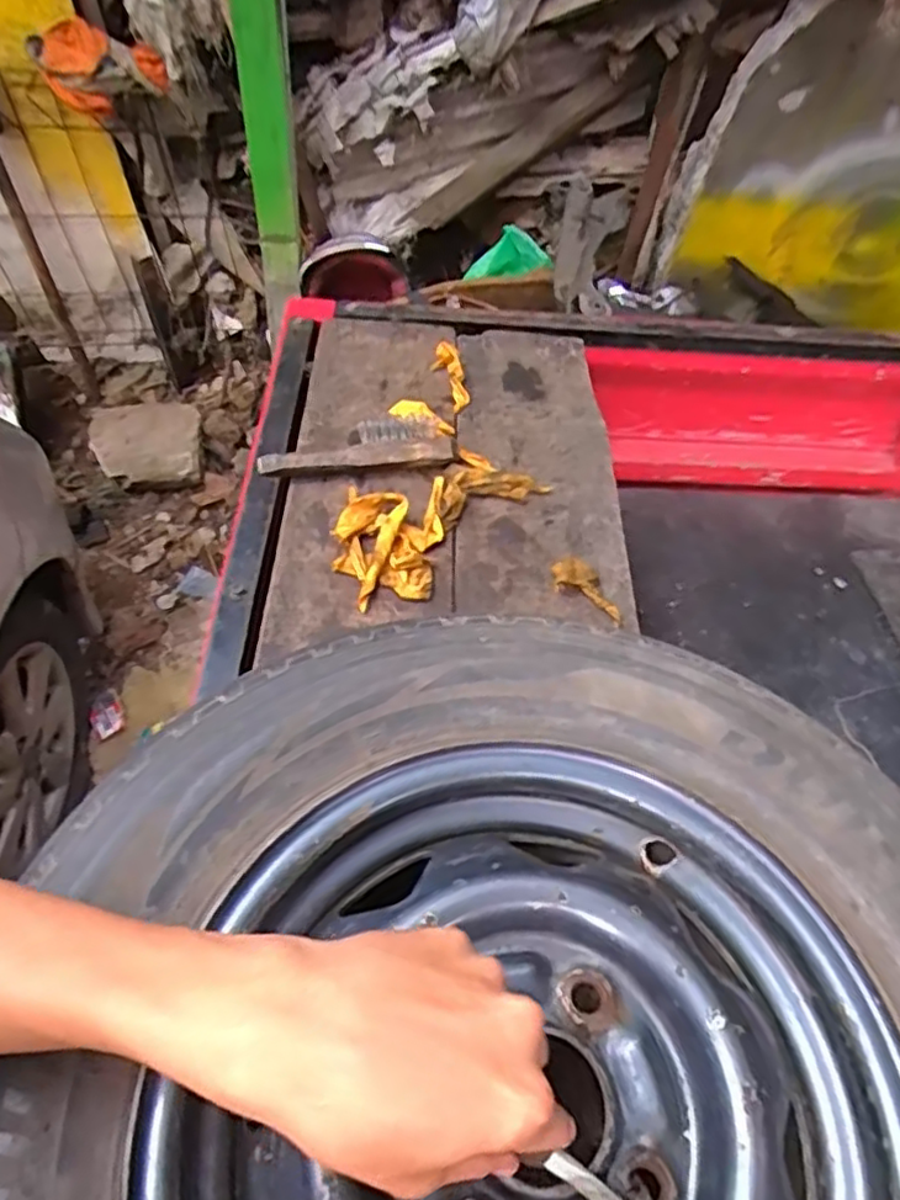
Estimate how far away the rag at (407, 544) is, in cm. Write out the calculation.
Edge pixels: (361, 613), (518, 473)
Actual span parallel to the image plane ≈ 21.0 cm
Span in pixels = √((518 − 361)² + (613 − 473)²) = 210 px
Focal length ≈ 770 px
Distance from the camera = focal length × actual span ÷ span in pixels = 770 × 21.0 ÷ 210 = 77.0 cm
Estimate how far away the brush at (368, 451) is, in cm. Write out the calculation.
Edge pixels: (257, 458), (454, 442)
Actual span parallel to the image plane ≈ 20.2 cm
Span in pixels = √((454 − 257)² + (458 − 442)²) = 198 px
Distance from the camera = focal length × actual span ÷ span in pixels = 770 × 20.2 ÷ 198 = 78.6 cm
